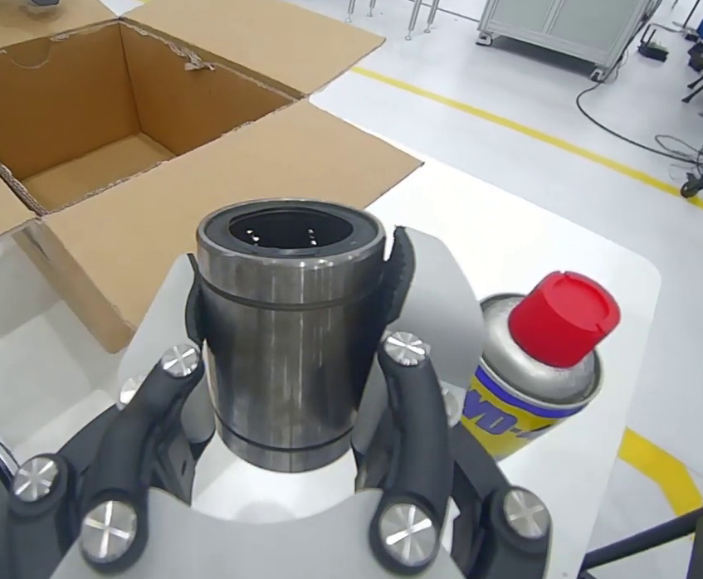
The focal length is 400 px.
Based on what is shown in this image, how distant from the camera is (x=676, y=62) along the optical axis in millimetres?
3479

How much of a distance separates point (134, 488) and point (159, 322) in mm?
40

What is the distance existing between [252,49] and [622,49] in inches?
127.47

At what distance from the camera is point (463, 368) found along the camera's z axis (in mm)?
89

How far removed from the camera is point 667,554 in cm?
95.4

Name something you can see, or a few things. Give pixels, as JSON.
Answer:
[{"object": "cable", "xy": [620, 135]}]

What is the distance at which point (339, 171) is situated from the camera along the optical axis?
10.65 inches

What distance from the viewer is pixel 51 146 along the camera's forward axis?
42.4 cm

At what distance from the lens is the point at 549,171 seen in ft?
6.333

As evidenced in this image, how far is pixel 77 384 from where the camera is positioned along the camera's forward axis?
30.3 cm

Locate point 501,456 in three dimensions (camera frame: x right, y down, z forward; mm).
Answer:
(80, 91, 235)

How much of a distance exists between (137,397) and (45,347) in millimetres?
337

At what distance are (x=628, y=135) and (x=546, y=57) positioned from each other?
1.140 meters

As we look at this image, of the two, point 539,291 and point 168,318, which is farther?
point 539,291

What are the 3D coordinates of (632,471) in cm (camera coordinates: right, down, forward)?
(66.3, 43.3, 105.0)

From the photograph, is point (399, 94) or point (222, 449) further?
point (399, 94)

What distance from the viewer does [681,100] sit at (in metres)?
2.838

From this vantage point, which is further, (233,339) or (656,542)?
(656,542)
